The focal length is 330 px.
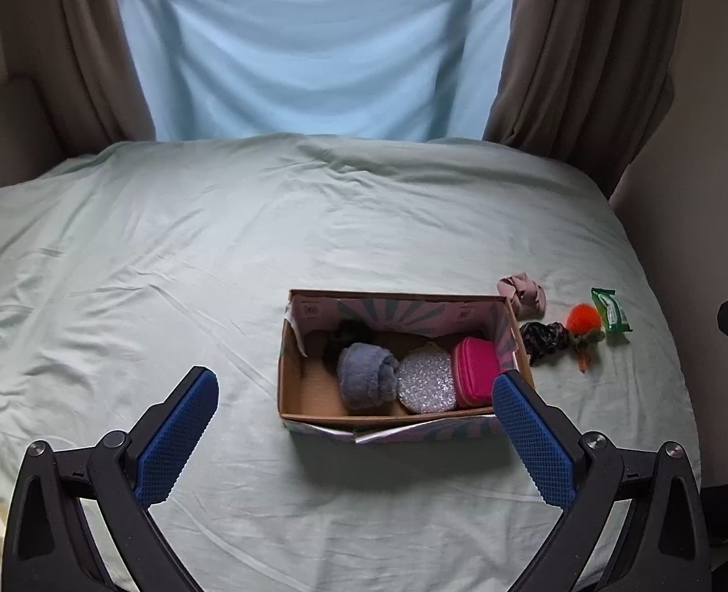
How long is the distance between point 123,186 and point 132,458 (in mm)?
908

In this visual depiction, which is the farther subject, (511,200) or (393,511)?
(511,200)

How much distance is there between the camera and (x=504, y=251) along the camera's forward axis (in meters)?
0.62

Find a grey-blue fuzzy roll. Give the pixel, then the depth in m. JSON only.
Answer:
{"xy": [365, 375], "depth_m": 0.393}

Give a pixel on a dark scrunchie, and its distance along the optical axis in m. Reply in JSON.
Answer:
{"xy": [545, 338], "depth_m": 0.475}

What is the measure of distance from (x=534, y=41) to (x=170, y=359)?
3.372ft

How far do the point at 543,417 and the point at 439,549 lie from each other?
1.238 ft

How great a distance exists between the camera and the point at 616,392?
44.5cm

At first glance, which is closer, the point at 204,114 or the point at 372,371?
the point at 372,371

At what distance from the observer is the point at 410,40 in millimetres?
743

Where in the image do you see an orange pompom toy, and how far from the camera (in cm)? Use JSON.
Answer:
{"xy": [583, 319], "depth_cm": 47.2}

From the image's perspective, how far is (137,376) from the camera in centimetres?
41.7

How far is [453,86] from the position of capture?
86.3cm

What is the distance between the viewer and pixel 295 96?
0.89 m

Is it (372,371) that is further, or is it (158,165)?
(158,165)

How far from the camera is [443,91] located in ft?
2.89

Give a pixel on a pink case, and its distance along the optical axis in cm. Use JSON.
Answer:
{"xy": [476, 367], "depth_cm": 42.8}

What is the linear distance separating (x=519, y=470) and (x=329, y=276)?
0.44 meters

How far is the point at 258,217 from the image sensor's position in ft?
2.05

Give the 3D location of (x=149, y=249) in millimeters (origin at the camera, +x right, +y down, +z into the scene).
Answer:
(-437, -91, 562)

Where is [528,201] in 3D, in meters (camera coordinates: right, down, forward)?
(0.403, -0.226, 0.704)

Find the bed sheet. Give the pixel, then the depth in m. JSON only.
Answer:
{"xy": [197, 272], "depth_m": 0.539}

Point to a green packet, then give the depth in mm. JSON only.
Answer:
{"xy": [612, 311], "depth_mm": 503}
